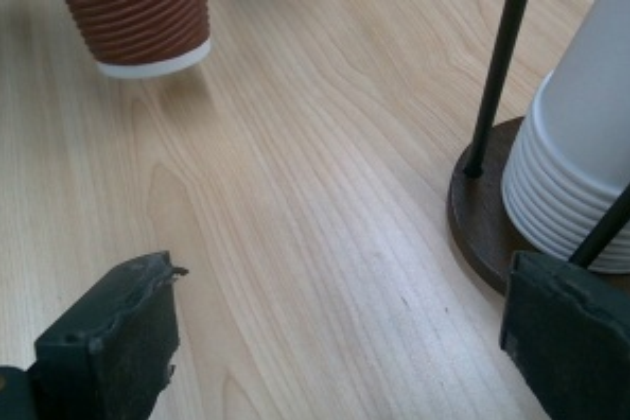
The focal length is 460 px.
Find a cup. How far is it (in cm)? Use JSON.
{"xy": [145, 37], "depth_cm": 21.5}
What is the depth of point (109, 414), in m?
0.067
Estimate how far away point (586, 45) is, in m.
0.138
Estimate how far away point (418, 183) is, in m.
0.226
